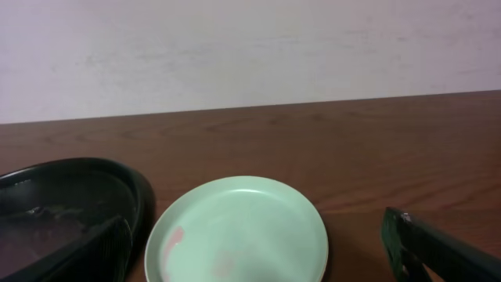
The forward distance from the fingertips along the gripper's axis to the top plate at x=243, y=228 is 0.16 m.
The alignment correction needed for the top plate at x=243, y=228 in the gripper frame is 0.01 m to the left and 0.15 m down.
